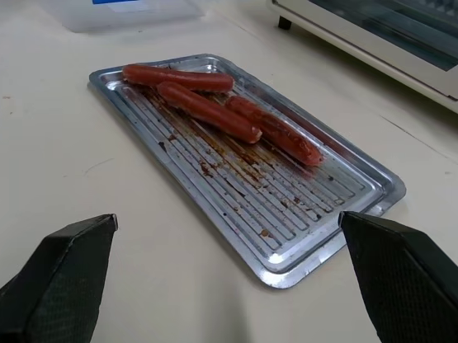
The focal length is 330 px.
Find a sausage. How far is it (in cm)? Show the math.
Position in the image: (179, 96)
Edge pixels: (157, 86), (259, 137)
Apparent size = sqrt((259 - 157)^2 + (137 - 86)^2) = 114 px
True size: about 9.4 cm
Depth = focal length * true size / apparent size = 330 * 9.4 / 114 = 27.2 cm
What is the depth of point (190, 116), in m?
0.26
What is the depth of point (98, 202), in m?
0.19
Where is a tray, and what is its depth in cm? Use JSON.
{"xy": [276, 206], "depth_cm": 21.4}
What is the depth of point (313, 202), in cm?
22.2
